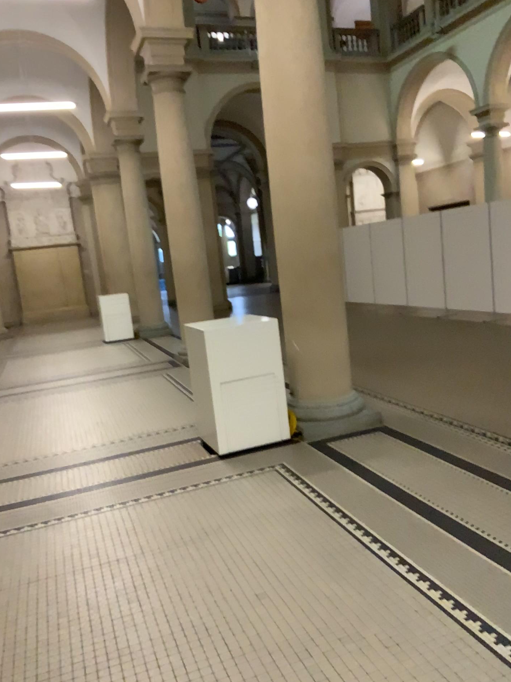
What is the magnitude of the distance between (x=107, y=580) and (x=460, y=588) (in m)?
1.65

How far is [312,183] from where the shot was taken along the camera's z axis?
14.7 feet

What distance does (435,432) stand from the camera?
14.3 ft

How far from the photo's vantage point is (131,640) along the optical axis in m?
2.36

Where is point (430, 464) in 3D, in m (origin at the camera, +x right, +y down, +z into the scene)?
(1.16, 0.82, 3.83)

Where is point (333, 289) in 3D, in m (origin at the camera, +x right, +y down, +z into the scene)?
(0.64, -0.42, 4.71)

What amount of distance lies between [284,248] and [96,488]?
2293mm

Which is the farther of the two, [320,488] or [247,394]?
[247,394]

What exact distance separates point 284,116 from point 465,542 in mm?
3253

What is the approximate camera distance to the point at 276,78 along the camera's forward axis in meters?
4.40

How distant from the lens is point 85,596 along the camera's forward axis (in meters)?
2.71

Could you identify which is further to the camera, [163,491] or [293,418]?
[293,418]

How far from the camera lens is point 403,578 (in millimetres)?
2566

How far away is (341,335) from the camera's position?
480 centimetres

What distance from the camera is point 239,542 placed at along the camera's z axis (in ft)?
10.0

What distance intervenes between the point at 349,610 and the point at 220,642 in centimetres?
54

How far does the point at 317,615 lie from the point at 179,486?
1.75 meters

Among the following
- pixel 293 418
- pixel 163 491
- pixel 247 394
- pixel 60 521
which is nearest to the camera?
pixel 60 521

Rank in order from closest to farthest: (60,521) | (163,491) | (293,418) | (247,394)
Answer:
(60,521), (163,491), (247,394), (293,418)

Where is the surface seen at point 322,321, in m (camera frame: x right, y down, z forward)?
(0.55, -0.16, 4.68)

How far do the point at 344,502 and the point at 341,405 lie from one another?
4.84 ft

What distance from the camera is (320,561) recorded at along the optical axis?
2.78 meters

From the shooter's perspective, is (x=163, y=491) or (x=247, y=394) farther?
(x=247, y=394)
